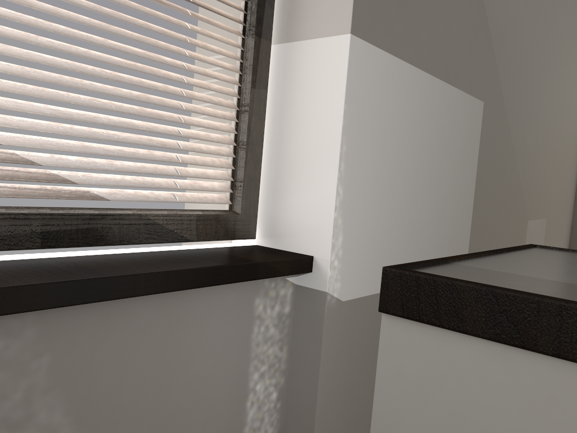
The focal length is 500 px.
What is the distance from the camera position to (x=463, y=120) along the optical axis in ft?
6.75

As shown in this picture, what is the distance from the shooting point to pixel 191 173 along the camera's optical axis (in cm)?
138

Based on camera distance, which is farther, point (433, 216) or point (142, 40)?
point (433, 216)

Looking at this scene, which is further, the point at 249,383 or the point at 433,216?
the point at 433,216

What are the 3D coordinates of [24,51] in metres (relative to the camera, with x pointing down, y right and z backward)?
(-0.34, -0.54, -1.03)

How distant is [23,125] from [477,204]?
1.90 m

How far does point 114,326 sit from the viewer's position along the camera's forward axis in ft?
3.38

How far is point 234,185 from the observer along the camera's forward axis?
1512 mm

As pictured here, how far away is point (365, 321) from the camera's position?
5.28 feet

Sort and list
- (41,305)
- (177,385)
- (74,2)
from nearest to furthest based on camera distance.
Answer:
(41,305), (74,2), (177,385)

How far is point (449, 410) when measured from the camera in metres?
0.53

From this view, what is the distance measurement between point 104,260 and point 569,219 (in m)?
3.88

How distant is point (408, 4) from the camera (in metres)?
1.60

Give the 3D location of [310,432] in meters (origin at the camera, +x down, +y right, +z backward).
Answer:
(0.63, 0.06, -1.45)

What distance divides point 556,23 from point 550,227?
1.34 m

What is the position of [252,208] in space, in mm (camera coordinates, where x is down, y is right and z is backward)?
(-25, -111, -1531)

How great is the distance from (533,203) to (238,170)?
2.28 meters

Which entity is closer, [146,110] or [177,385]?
[177,385]

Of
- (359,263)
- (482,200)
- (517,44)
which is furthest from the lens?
(517,44)

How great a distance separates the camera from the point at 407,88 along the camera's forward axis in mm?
1656

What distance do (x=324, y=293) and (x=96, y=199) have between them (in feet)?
2.17

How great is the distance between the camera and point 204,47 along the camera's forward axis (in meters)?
1.36

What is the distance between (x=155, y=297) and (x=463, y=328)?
75 cm
